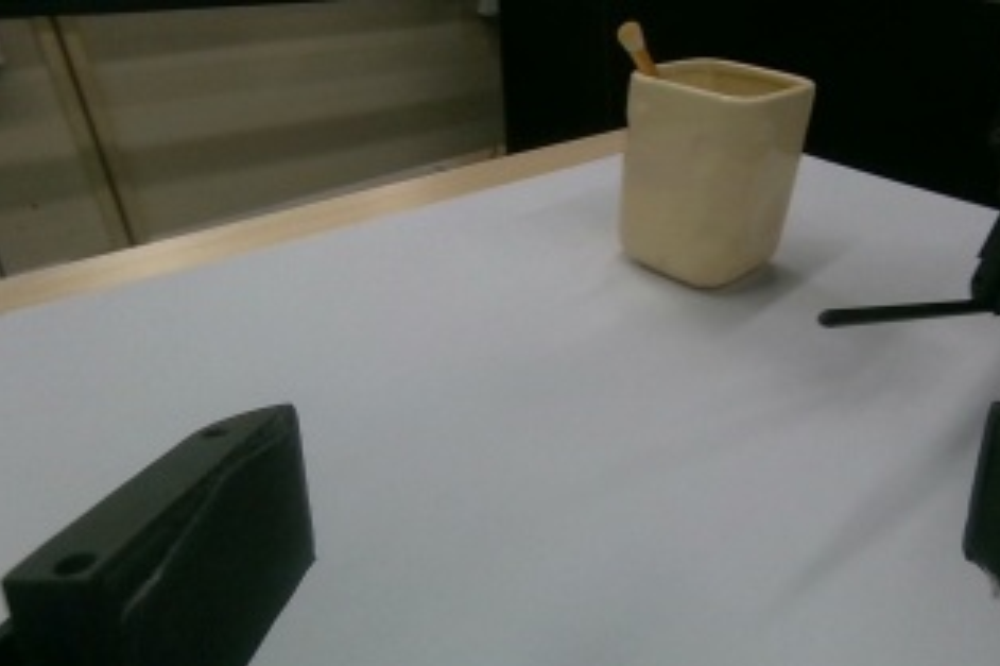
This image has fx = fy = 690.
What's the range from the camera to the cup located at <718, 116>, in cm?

34.4 centimetres

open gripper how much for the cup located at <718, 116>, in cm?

9.6 centimetres

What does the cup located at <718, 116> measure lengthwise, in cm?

13.7 centimetres

